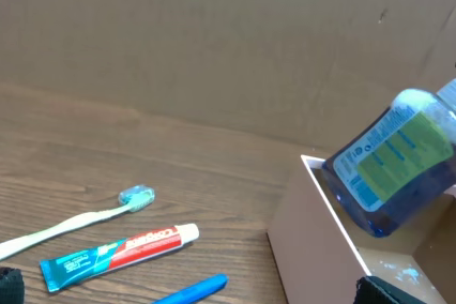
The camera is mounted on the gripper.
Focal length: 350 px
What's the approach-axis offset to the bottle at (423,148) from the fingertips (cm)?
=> 16 cm
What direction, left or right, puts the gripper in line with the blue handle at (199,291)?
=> right
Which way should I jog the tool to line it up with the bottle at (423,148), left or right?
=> right
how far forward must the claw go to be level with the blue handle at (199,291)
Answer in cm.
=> 14 cm
